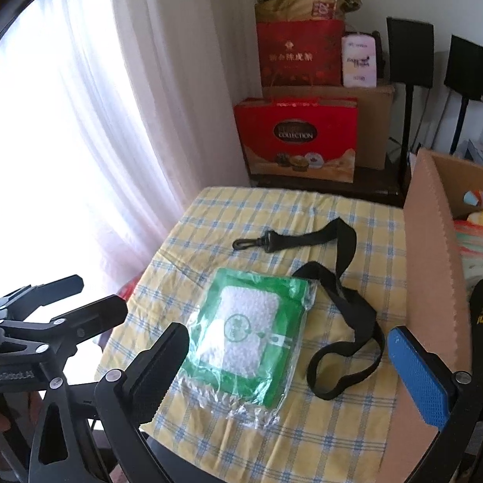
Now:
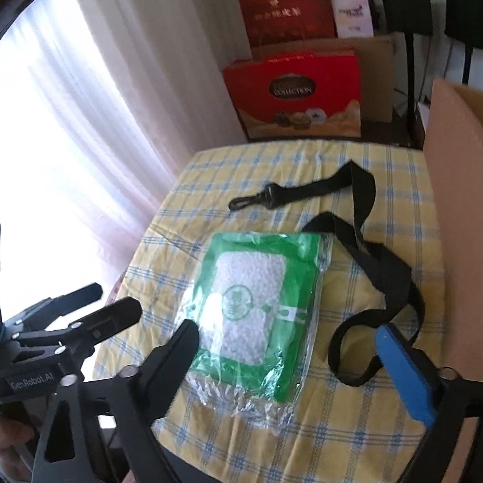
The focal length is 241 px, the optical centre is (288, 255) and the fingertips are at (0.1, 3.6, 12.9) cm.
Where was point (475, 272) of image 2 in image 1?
[424, 317]
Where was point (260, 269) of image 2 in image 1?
[258, 303]
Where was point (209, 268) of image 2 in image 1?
[214, 297]
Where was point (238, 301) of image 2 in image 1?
[238, 327]
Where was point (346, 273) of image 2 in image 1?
[325, 312]
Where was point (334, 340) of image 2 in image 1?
[312, 363]
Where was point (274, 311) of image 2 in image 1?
[266, 337]
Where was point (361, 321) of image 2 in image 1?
[334, 350]
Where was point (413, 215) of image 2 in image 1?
[386, 267]
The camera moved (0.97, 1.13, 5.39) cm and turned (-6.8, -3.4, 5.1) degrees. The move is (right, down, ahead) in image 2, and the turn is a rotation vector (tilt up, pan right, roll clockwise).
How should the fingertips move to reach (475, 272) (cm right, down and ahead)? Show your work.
In image 1: (424, 317)
Lens distortion: too large to triangulate
Depth ≈ 12.1 cm
Right of the camera ≈ 12.1 cm
Down from the camera ≈ 1.1 cm
From the fingertips = (right, down, depth) − fingertips = (12.1, 1.1, 12.1) − (0.1, 3.6, 12.9) = (12.0, -2.5, -0.8) cm
If I closed now, would that point be between the fingertips? no
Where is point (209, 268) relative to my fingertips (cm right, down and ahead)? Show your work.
In image 1: (214, 297)
Lens distortion: small
Without the rotation = (214, 297) rotated by (6.8, 3.4, -5.1) degrees = (233, 273)
Disparity in x = 233 − 209 = 24 px
Pixels from centre = 233 − 288 = -55 px
Depth = (focal length × move right − pixels from centre × move ahead) / disparity = (241 × 0.97 − (-55) × 5.39) / 24 = (233.77 − (-296.45)) / 24 = 530.22 / 24 = 22.1 cm
Right of the camera ≈ -7.5 cm
Down from the camera ≈ 1.2 cm
From the fingertips = (right, down, depth) − fingertips = (-7.5, 1.2, 22.1) − (0.1, 3.6, 12.9) = (-7.6, -2.4, 9.2) cm
If I closed now, would that point be between the fingertips? no
